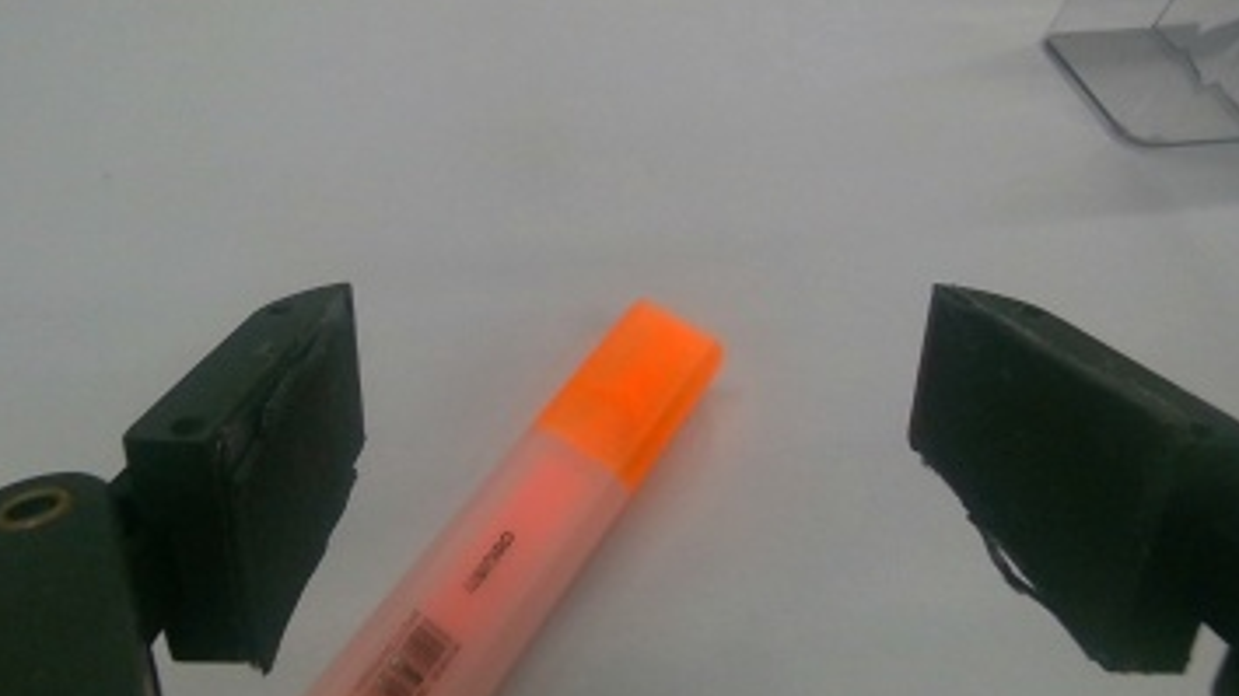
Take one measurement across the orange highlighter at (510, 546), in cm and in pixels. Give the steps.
Physical span ≈ 2.3 cm
Edge pixels: (465, 509), (561, 589)
Span in the image = √((561 - 465)² + (589 - 509)²) = 125 px
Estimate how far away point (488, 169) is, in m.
0.219
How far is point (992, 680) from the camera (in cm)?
14.0
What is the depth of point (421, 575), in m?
0.136
